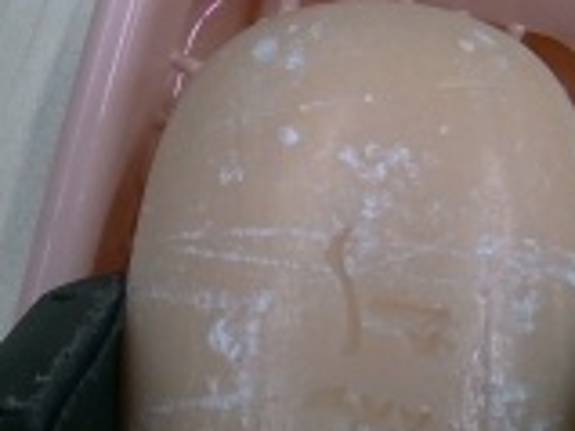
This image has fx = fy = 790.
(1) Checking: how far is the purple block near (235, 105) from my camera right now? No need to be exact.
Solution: No purple block visible.
(2) Estimate the distance from the camera to the spot at (12, 106). No need to be exact.
Solution: 14 cm.
(3) soap visible? Yes or no?
Solution: Yes.
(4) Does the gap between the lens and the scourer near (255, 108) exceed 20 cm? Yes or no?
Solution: No scourer in this image.
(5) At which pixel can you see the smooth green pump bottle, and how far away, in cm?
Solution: Can't see any smooth green pump bottle.
(6) So how far away from us is the spot at (569, 385) in this picture? No need to be exact.
Solution: 8 cm.
